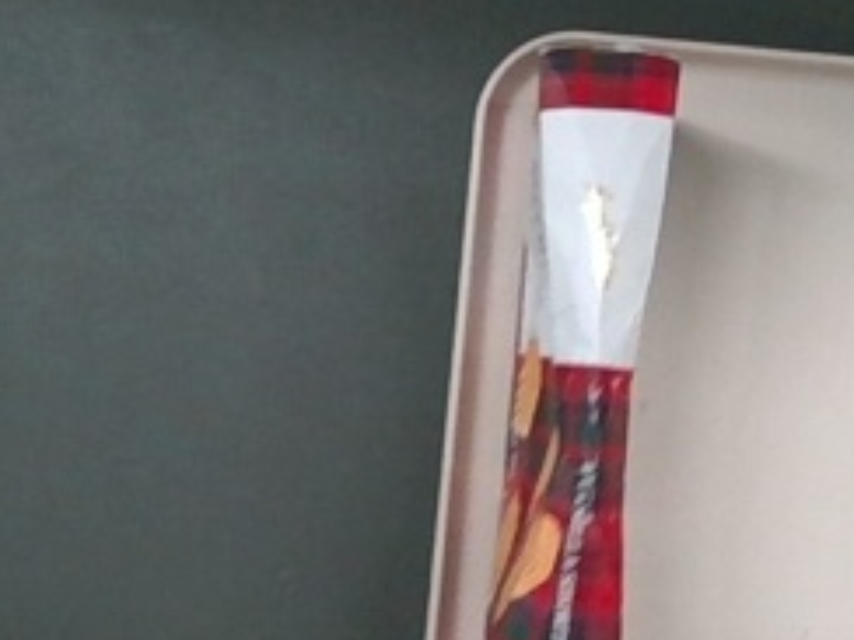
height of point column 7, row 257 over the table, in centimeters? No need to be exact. Approximately 0 cm
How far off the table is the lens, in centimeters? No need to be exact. Approximately 49 cm
